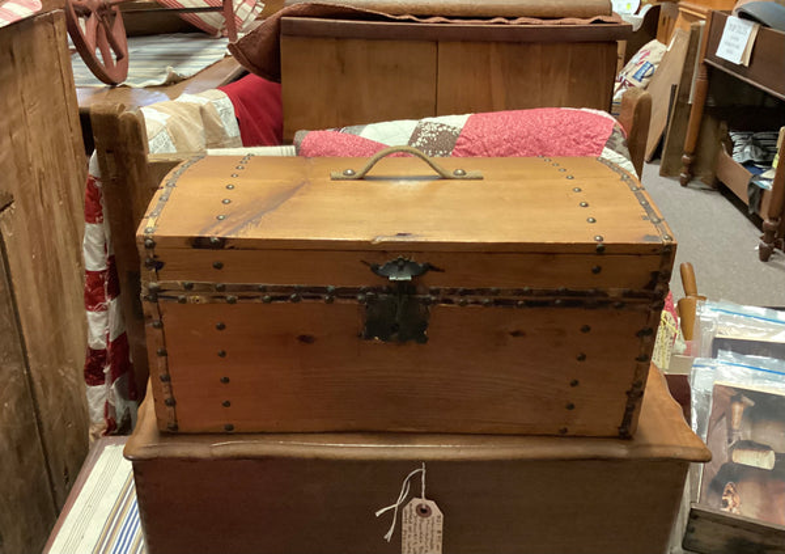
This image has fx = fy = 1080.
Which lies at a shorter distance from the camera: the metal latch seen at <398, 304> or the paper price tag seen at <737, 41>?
The metal latch

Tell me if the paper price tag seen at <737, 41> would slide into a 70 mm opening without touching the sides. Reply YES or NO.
NO

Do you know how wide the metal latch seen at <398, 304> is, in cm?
~7.0 cm

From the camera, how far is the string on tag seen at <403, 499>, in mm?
~1244 mm

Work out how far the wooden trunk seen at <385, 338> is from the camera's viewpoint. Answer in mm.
~1169 mm

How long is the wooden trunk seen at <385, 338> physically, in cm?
~56.1 cm

